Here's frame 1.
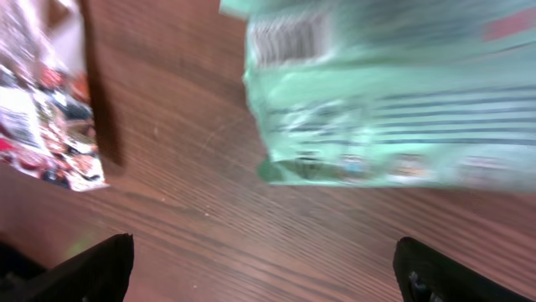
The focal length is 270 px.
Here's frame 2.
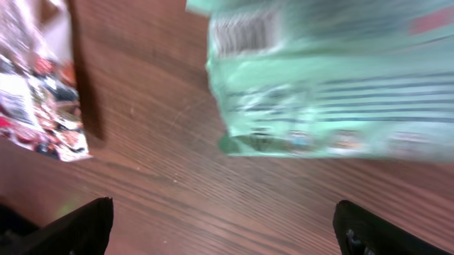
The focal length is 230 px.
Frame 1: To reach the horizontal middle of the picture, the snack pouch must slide left.
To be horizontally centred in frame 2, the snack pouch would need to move left.
